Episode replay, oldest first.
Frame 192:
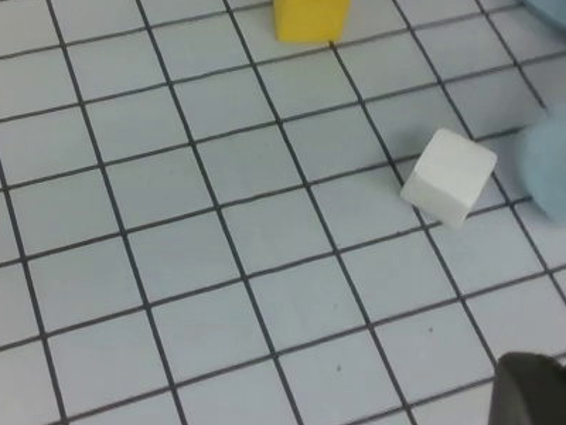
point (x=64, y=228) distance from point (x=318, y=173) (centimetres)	13.8
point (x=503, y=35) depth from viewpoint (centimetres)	53.7
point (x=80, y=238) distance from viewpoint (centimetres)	42.5
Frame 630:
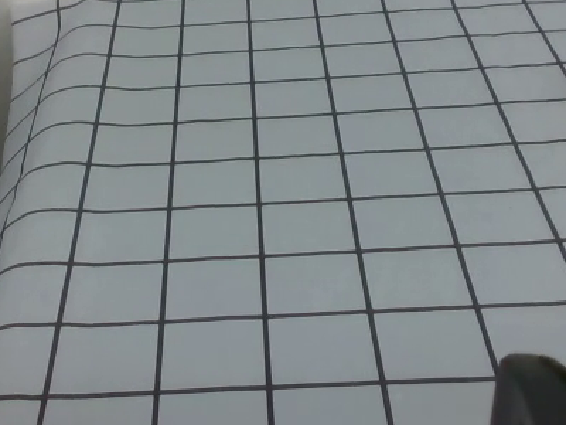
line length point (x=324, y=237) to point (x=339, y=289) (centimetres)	3.8
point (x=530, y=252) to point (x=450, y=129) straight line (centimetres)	11.2
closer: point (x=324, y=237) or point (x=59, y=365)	point (x=59, y=365)
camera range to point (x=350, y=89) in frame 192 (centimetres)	49.8
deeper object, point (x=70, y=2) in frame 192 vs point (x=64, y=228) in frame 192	point (x=70, y=2) in frame 192
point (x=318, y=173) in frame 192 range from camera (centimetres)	46.5
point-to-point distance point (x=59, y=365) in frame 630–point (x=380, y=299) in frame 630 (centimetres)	15.4
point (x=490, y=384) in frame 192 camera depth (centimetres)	41.8
